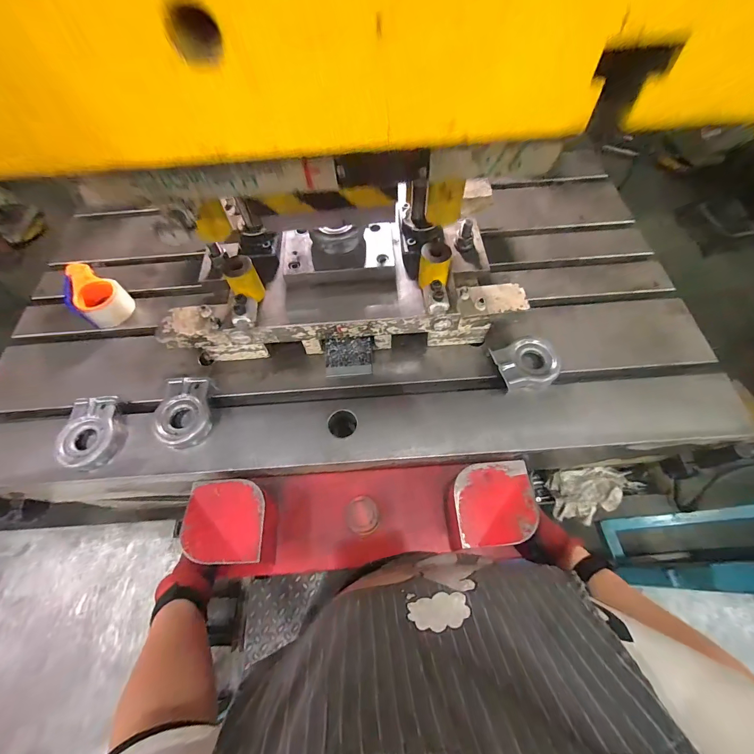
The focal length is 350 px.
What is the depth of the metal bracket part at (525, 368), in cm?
63.8
